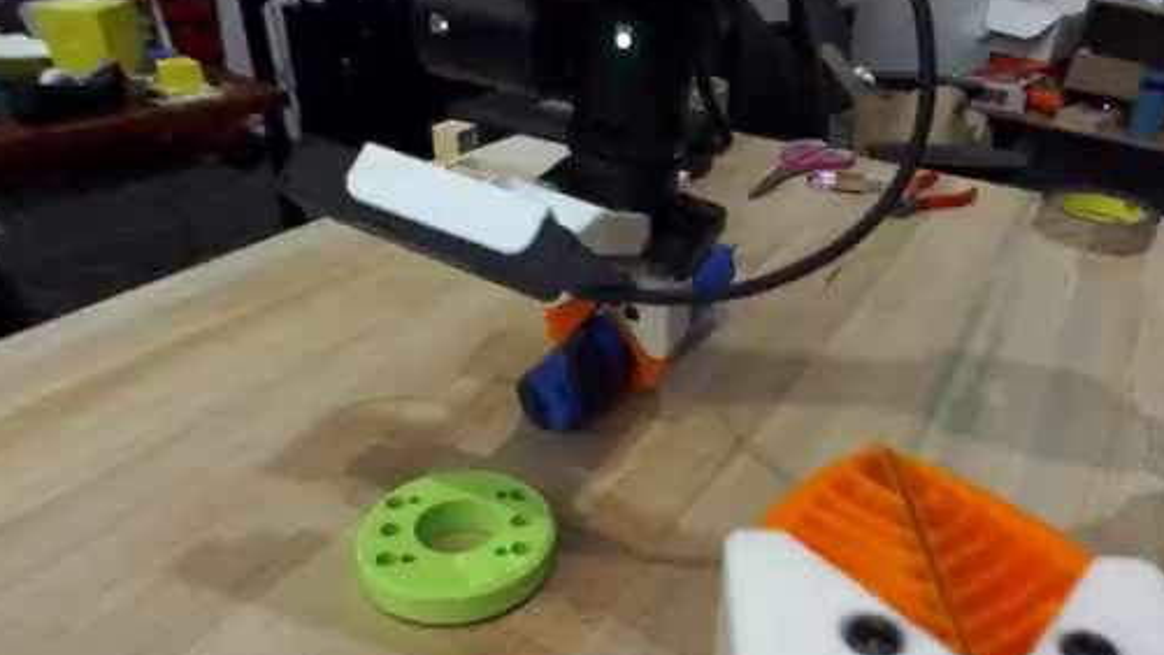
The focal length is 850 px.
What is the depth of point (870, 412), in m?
0.53
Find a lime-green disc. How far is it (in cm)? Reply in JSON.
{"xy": [456, 537], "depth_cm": 40.3}
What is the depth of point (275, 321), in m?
0.58
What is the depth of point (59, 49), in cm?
135.7
